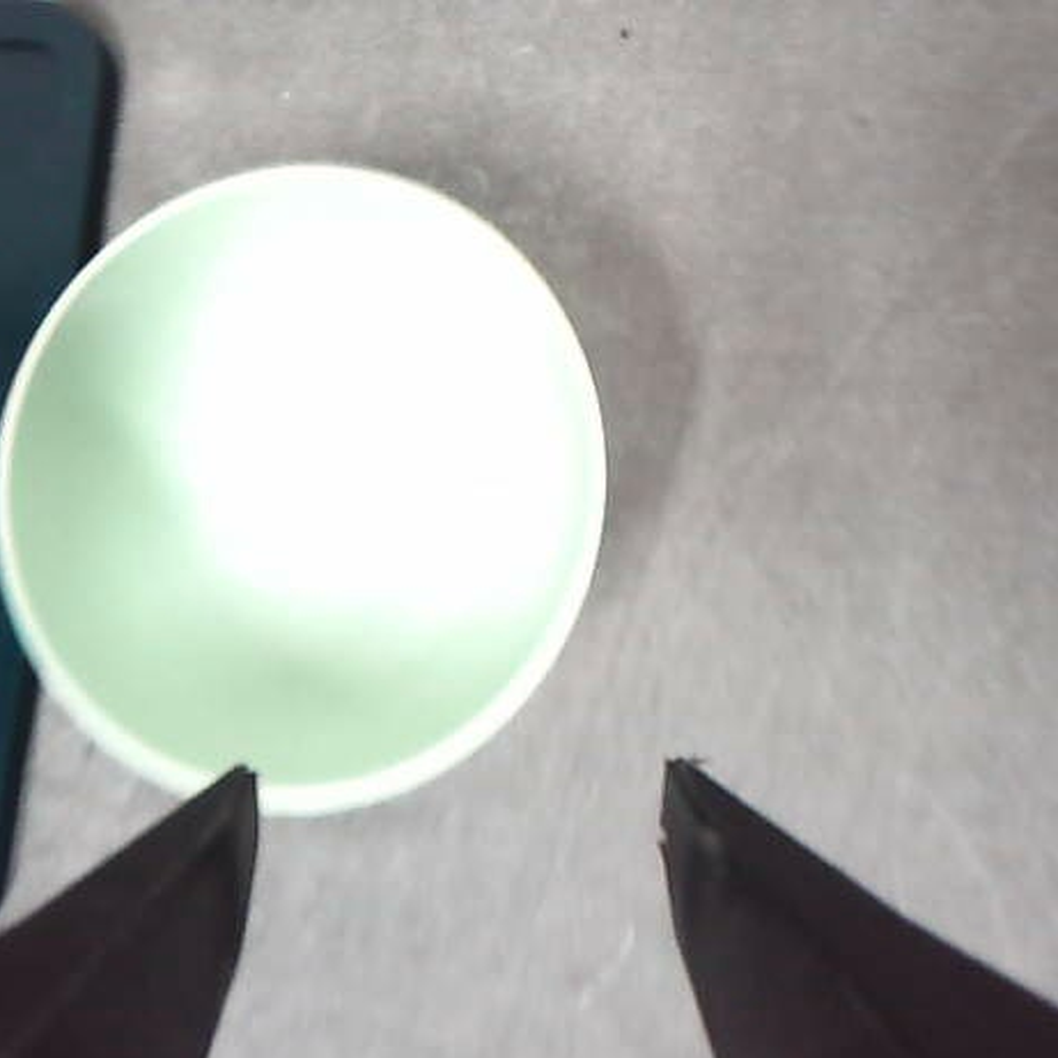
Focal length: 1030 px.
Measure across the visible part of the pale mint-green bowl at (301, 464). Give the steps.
Physical size ≈ 13.8 cm
Edge pixels: (2, 422), (594, 550)
Size in pixels = sqrt((594 - 2)^2 + (550 - 422)^2) = 606 px
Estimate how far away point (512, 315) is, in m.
0.230
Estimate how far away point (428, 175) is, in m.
0.280
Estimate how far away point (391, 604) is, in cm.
27.3
